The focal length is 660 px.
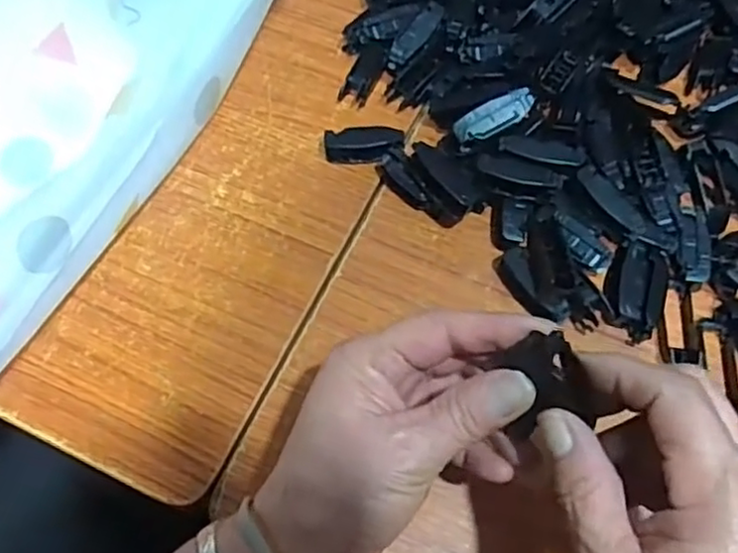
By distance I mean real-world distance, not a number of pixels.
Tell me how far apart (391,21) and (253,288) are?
0.196m

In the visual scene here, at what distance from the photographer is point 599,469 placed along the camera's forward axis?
0.241 metres

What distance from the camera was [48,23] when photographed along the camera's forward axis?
15.75 inches

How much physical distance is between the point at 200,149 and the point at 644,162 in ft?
0.879

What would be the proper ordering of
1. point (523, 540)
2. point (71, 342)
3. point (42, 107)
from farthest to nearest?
1. point (42, 107)
2. point (71, 342)
3. point (523, 540)

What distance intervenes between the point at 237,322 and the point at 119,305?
0.069m

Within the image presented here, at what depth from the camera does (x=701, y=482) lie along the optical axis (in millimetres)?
214

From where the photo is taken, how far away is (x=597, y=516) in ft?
0.761

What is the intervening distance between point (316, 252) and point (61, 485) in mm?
235

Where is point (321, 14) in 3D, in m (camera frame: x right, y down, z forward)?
(-0.034, -0.188, 0.476)

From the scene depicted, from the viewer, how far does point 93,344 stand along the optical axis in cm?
36.7

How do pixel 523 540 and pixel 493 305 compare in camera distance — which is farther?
pixel 493 305

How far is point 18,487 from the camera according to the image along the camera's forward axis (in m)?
0.444

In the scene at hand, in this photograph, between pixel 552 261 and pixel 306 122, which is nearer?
pixel 552 261

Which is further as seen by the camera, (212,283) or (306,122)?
(306,122)

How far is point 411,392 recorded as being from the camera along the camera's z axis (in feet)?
0.962

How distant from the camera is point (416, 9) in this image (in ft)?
1.403

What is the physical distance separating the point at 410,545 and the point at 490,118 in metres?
0.237

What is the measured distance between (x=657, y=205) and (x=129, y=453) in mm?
321

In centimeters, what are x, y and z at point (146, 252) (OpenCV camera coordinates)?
(-13.1, -1.4, 39.3)

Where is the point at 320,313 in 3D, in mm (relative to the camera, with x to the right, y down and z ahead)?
(-27, 21, 374)

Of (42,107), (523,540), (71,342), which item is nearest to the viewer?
(523,540)

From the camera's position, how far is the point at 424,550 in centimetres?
32.4
